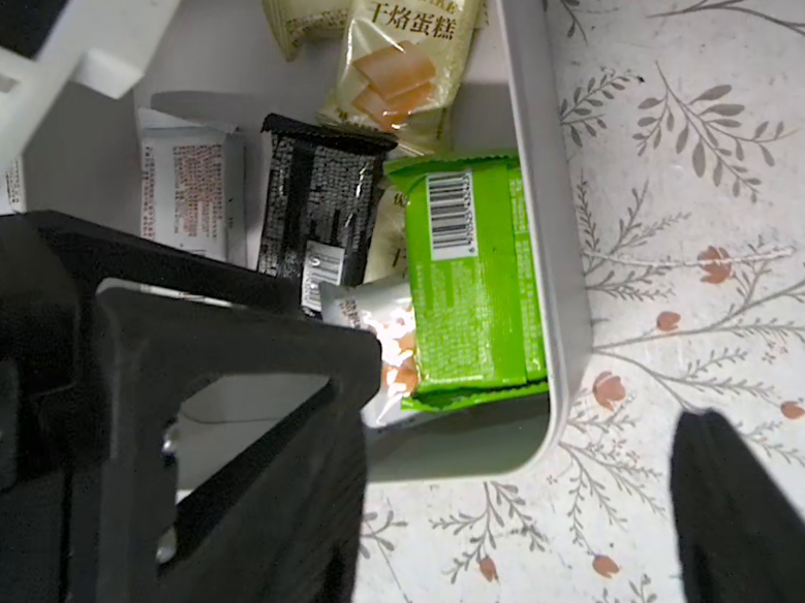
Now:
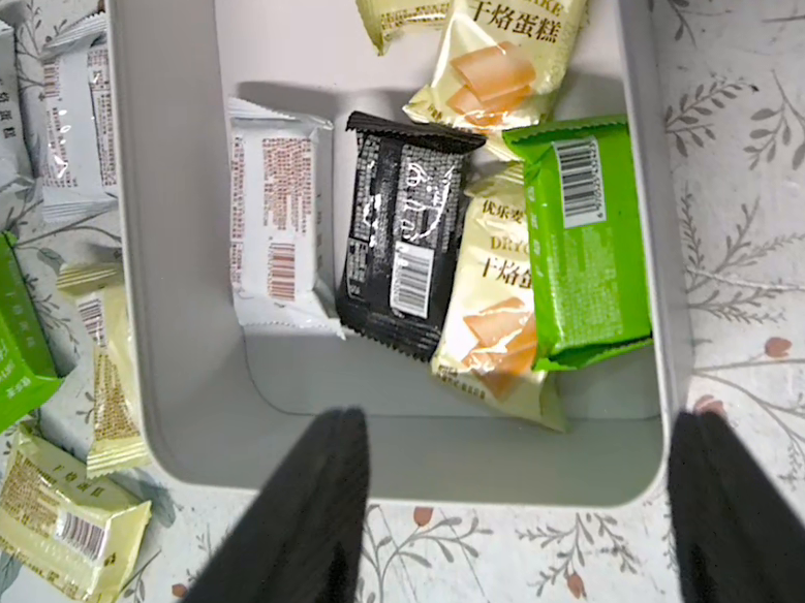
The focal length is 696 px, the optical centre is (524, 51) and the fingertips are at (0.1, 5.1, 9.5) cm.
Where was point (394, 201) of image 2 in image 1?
[306, 201]
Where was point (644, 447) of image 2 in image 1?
[537, 420]
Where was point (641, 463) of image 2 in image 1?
[532, 434]
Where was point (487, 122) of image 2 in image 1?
[392, 120]
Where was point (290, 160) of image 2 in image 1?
[201, 166]
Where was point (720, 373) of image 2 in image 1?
[617, 349]
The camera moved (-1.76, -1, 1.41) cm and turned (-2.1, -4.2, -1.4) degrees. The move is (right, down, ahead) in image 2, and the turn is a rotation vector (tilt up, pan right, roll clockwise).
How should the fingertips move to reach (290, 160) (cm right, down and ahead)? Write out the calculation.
Match in image 1: (201, 166)
Lens distortion: small
Without the rotation = (201, 166) rotated by (2.1, 4.2, 1.4) degrees = (260, 130)
Disparity in x = 260 - 290 = -30 px
Pixels from centre = 260 - 524 = -264 px
Depth = (focal length · move right - pixels from centre · move ahead) / disparity = (696 · (-1.76) - (-264) · 1.41) / (-30) = (-1224.96 - (-372.24)) / (-30) = -852.72 / (-30) = 28.4 cm
Right of the camera ≈ -9.5 cm
Down from the camera ≈ 4.2 cm
Offset = (right, down, depth) - fingertips = (-9.5, 4.2, 28.4) - (0.1, 5.1, 9.5) = (-9.6, -0.9, 18.9) cm
Is that point where the fingertips would close? no
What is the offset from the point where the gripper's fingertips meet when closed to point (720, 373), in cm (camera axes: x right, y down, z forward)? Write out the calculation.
Match in image 1: (617, 349)
Lens distortion: small
Without the rotation = (617, 349) rotated by (2.1, 4.2, 1.4) degrees = (661, 325)
Disparity in x = 661 - 720 = -59 px
Pixels from centre = 661 - 524 = 137 px
Depth = (focal length · move right - pixels from centre · move ahead) / disparity = (696 · (-1.76) - 137 · 1.41) / (-59) = (-1224.96 - 193.17) / (-59) = -1418.13 / (-59) = 24.0 cm
Right of the camera ≈ 6.8 cm
Down from the camera ≈ 10.4 cm
Offset = (right, down, depth) - fingertips = (6.8, 10.4, 24.0) - (0.1, 5.1, 9.5) = (6.7, 5.3, 14.5) cm
Is that point where the fingertips would close? no
